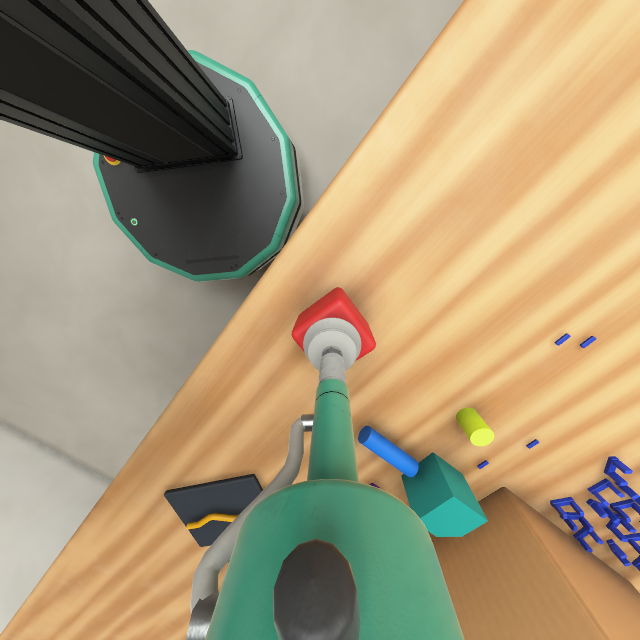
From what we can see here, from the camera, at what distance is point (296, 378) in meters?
0.279

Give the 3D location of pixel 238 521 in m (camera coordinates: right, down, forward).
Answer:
(-0.024, 0.060, 0.073)

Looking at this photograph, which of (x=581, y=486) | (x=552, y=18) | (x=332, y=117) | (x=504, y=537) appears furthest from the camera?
(x=332, y=117)

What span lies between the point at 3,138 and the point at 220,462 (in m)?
1.407

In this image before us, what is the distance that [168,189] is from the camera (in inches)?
26.37

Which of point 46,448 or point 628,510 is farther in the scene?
point 46,448

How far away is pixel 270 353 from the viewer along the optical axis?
10.64 inches

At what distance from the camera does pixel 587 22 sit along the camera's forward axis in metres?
0.172

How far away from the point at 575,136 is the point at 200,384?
42.0cm

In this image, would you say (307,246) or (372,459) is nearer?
(307,246)

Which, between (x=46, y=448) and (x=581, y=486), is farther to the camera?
(x=46, y=448)

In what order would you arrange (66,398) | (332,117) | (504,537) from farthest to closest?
1. (66,398)
2. (332,117)
3. (504,537)

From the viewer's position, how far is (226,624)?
0.042 m

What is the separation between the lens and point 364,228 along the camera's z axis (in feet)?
0.733

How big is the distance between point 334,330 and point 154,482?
376 millimetres

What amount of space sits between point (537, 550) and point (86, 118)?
33.41 inches

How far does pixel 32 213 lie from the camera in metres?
0.950

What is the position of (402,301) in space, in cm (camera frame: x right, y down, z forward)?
(8.2, -1.8, 24.4)

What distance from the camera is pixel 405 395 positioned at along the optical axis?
0.919 ft

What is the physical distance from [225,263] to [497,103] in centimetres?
68.5

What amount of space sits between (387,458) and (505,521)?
165 millimetres

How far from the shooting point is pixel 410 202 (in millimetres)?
215

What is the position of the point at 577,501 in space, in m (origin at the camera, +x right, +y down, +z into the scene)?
(0.339, 0.239, 0.321)
